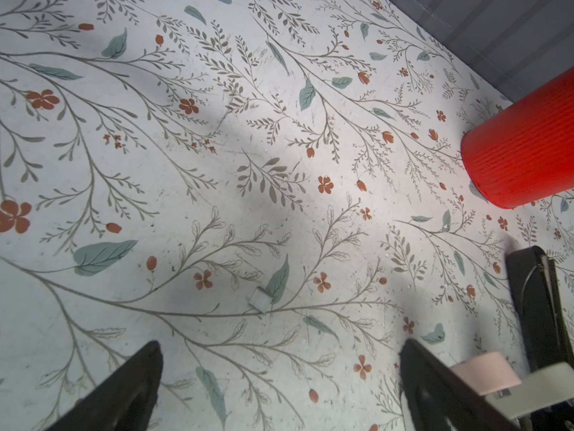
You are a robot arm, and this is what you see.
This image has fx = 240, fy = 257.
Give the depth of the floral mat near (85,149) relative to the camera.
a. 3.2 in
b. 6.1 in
b
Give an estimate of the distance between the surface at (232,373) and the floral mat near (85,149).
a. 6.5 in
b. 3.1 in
a
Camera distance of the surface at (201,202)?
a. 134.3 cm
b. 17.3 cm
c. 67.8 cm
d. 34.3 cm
b
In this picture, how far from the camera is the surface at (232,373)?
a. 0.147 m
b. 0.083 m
a
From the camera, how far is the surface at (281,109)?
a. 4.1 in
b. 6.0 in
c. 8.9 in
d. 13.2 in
c
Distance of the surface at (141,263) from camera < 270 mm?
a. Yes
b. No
a
